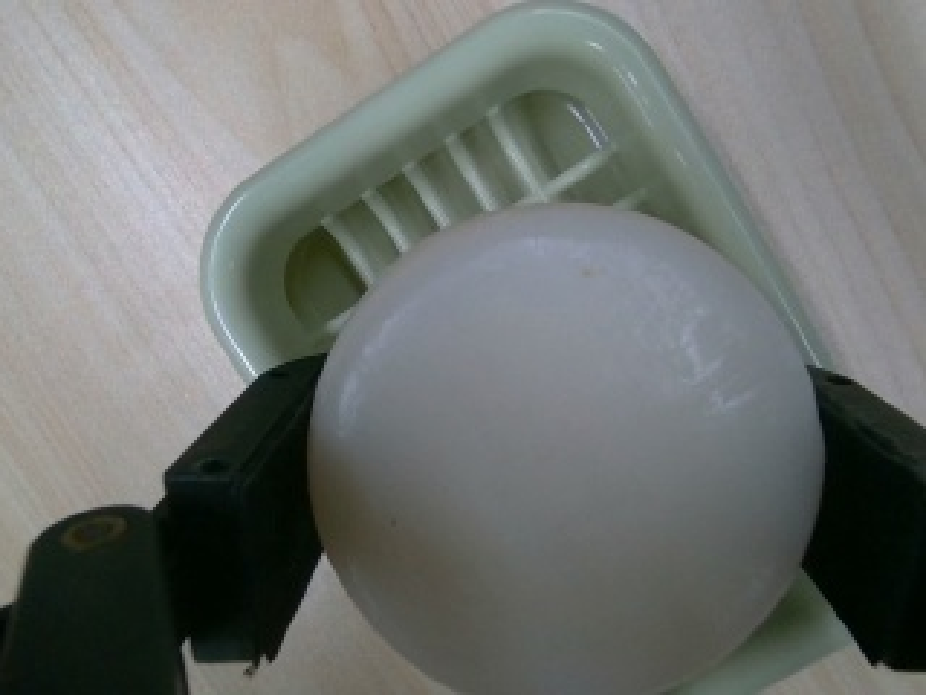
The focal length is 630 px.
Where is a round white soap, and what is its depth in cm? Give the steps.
Position in the image: (565, 450)
Edges: (311, 450), (820, 450)
Apparent span = 820 − 311 = 509 px
Real span ≈ 6.2 cm
Distance from the camera = focal length × real span ÷ apparent span = 630 × 6.2 ÷ 509 = 7.7 cm
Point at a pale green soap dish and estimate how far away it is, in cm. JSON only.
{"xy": [539, 114], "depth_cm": 12.2}
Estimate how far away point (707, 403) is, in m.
0.07
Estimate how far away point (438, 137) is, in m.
0.10
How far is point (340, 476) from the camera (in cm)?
7.5
